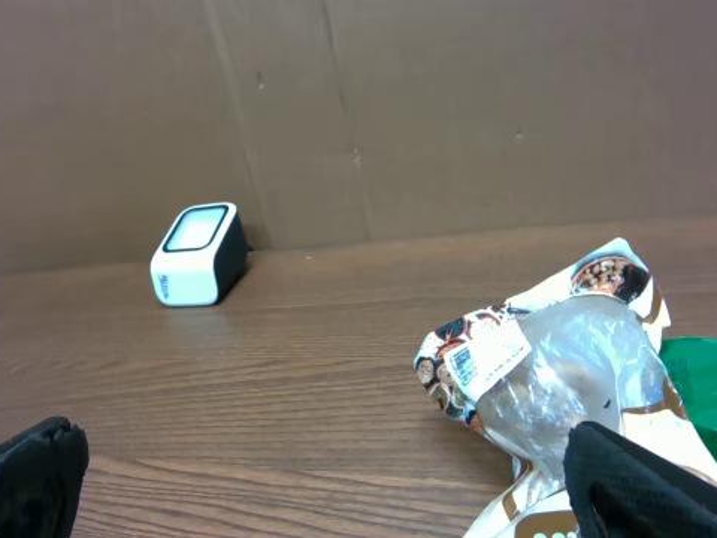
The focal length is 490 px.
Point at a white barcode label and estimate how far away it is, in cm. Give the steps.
Location: (483, 359)
Edge pixels: (456, 381), (523, 333)
Apparent size = sqrt((523 - 456)**2 + (381 - 333)**2) = 82 px
True size ~ 4.6 cm
Depth = focal length * true size / apparent size = 490 * 4.6 / 82 = 27.5 cm
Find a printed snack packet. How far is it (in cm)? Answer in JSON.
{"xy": [542, 363], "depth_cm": 24.9}
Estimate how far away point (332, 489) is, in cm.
31.0
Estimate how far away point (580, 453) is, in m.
0.092
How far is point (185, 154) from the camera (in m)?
0.679
